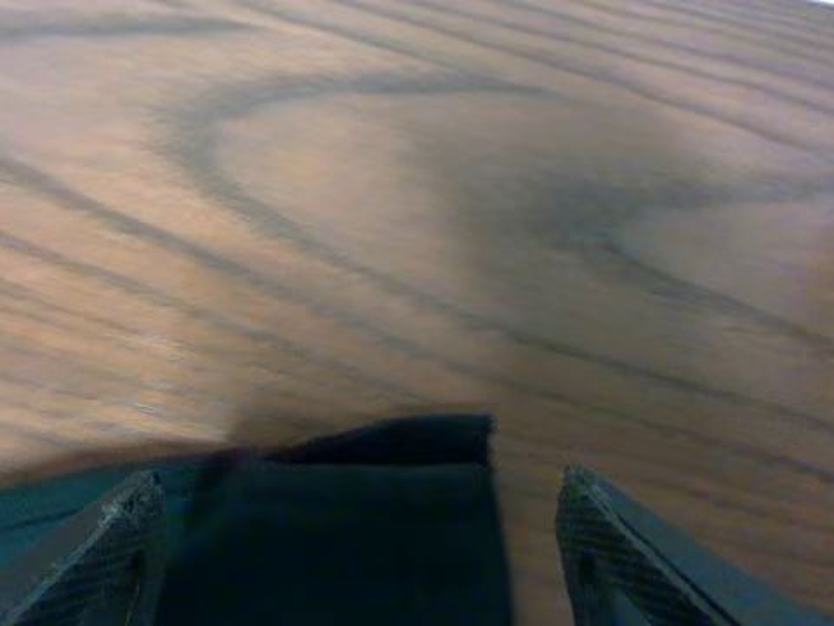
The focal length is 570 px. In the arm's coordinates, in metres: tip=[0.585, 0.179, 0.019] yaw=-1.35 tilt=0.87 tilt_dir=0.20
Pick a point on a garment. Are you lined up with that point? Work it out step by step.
Garment: at (336, 531)
Spot straight below the gripper: (352, 528)
Offset right in the image ~ -0.003 m
Offset up in the image ~ -0.001 m
Image right, in the arm's axes = (cos(yaw), sin(yaw)) = (cos(-1.35), sin(-1.35)) = (0.219, -0.976)
Image up, in the arm's axes = (-sin(yaw), cos(yaw)) = (0.976, 0.219)
Move = offset right * image right + offset up * image up = -0.003 * (0.219, -0.976) + (-0.001) * (0.976, 0.219) = (-0.002, 0.003) m
Goal = tip + move = (0.585, 0.179) + (-0.002, 0.003) = (0.583, 0.182) m
Length of the move = sqrt((-0.002)**2 + 0.003**2) = 0.004 m
Lined up (within 0.02 m)? 0.004 < 0.02, so yes
